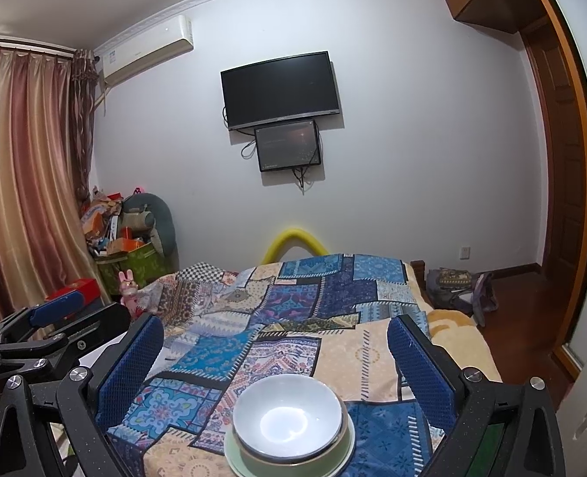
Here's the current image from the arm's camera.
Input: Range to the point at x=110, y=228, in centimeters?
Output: Looks like 162.2 centimeters.
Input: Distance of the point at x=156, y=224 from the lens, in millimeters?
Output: It's roughly 1752 millimeters from the lens.
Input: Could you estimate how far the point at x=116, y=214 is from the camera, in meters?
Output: Its depth is about 1.665 meters.
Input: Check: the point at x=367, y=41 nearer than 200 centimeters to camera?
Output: Yes
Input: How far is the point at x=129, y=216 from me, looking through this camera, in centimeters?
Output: The camera is 173.8 centimeters from the point at x=129, y=216.
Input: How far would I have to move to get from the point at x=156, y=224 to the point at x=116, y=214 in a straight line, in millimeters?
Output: My estimate is 336 millimeters.
